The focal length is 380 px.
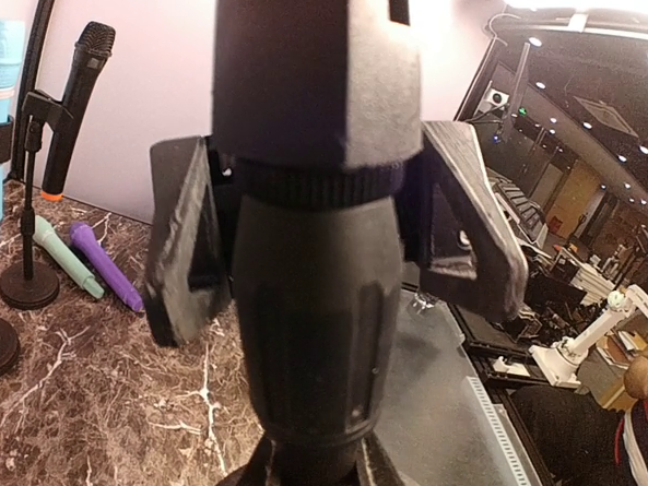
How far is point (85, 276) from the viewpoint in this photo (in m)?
0.54

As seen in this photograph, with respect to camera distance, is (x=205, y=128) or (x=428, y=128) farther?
(x=205, y=128)

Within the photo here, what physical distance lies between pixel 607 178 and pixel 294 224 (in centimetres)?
551.7

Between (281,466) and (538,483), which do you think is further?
(538,483)

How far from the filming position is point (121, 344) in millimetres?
494

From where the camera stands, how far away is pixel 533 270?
3.23 meters

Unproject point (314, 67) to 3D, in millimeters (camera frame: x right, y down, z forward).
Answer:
(-1, -19, 38)

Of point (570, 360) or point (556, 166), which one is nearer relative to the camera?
point (570, 360)

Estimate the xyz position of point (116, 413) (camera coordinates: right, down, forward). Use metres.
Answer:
(-0.265, 0.219, 0.396)

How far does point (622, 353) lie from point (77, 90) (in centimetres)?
521.7

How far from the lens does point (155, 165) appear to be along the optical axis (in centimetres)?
10.6

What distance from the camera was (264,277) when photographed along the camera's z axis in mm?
46

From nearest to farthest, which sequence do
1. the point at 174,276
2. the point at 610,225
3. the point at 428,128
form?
1. the point at 174,276
2. the point at 428,128
3. the point at 610,225

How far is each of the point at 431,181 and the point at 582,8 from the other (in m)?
0.59

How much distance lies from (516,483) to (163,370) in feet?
2.14

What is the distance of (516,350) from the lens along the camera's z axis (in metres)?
0.97

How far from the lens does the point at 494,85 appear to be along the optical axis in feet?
2.53

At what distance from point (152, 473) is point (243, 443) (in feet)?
0.43

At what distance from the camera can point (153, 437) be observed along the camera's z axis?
39.4 cm

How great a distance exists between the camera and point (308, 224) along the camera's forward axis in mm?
44

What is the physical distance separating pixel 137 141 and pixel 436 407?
863 millimetres

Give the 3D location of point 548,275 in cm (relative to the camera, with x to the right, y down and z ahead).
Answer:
(220.8, 31.8, 324.2)

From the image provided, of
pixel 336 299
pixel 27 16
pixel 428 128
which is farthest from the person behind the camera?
pixel 27 16
